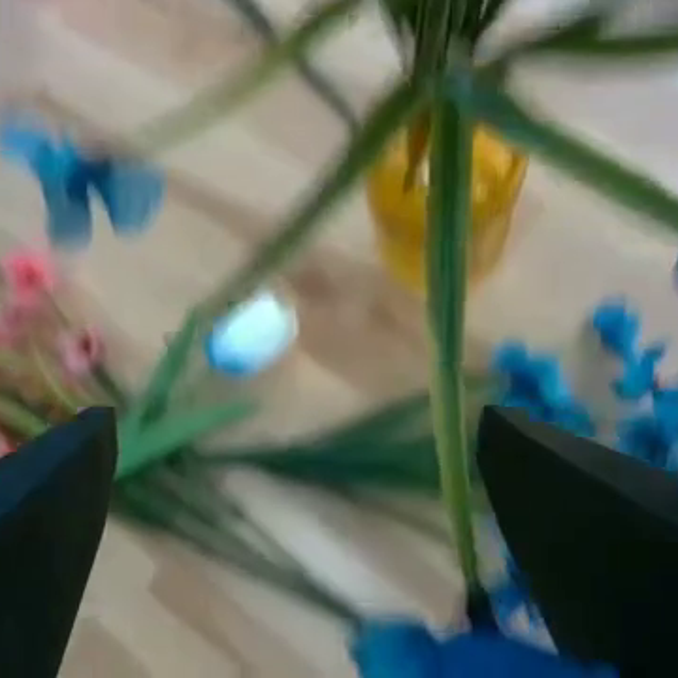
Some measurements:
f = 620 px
Which way and how far, horizontally and vertically, to line the fingers up with the yellow vase at pixel column 394, row 198?
Answer: It needs 4.1 centimetres to the right and 2.2 centimetres up.
fingertips to the yellow vase at pixel column 394, row 198, forward component along the gripper's axis only?
Answer: Roughly 15.8 centimetres.
